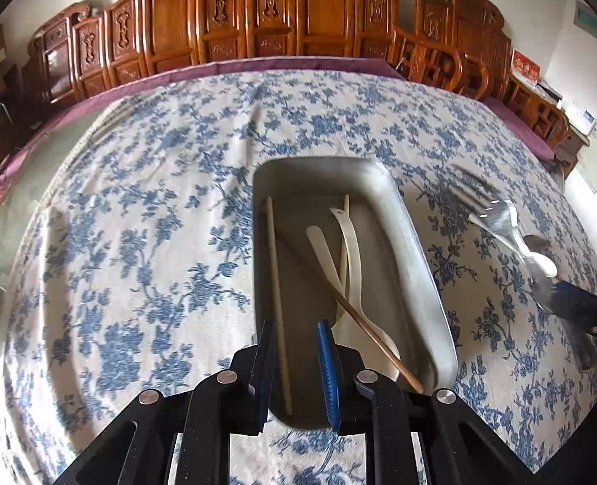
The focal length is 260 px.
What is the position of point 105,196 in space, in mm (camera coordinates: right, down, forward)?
(-254, -66, 271)

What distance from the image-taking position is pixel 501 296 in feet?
0.70

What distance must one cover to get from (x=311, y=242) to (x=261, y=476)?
0.20 meters

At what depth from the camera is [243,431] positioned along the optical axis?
62 mm

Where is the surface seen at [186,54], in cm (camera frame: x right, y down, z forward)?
(-51.2, -88.5, 88.9)

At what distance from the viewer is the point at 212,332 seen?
0.19m

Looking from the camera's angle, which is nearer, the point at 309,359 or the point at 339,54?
the point at 309,359

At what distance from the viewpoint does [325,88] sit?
0.46m

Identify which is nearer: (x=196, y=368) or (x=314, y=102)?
(x=196, y=368)

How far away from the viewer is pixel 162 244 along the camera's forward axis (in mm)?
232

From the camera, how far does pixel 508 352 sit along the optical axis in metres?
0.18

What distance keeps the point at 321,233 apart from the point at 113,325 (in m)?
0.21

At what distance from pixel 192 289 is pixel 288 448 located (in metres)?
0.15

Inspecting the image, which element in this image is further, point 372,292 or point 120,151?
point 120,151

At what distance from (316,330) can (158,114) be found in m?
0.46

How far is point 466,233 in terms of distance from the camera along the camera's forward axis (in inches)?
10.25

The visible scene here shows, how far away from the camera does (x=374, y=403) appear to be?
0.208 ft

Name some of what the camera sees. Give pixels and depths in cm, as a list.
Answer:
- chopstick (276, 288): 20.3 cm
- tray (420, 267): 17.5 cm
